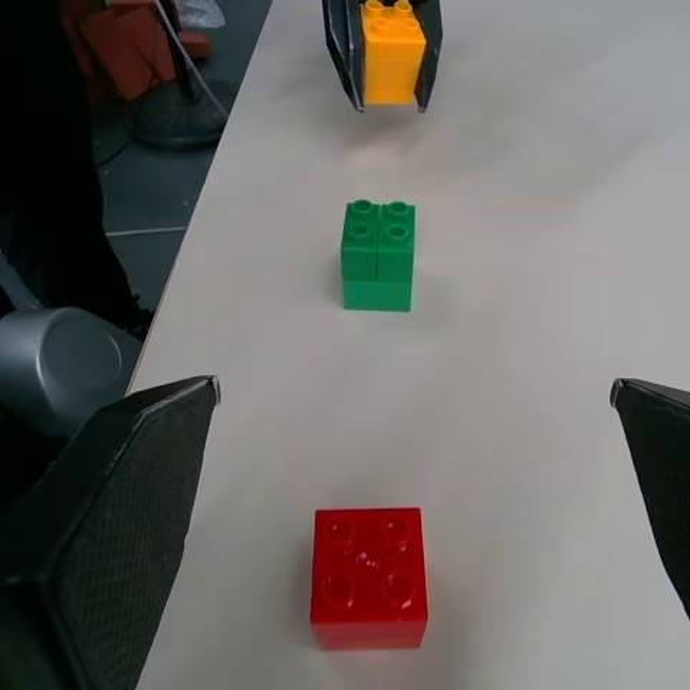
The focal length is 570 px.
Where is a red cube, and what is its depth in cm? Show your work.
Pixel: (368, 600)
Edge pixels: (369, 509), (369, 649)
Size in pixels = 649 - 509 = 140 px
Real size ~ 3.9 cm
Distance from the camera = focal length * real size / size in pixels = 570 * 3.9 / 140 = 15.9 cm
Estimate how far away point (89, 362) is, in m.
0.377
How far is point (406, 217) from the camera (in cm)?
23.6
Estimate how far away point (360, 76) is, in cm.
28.6
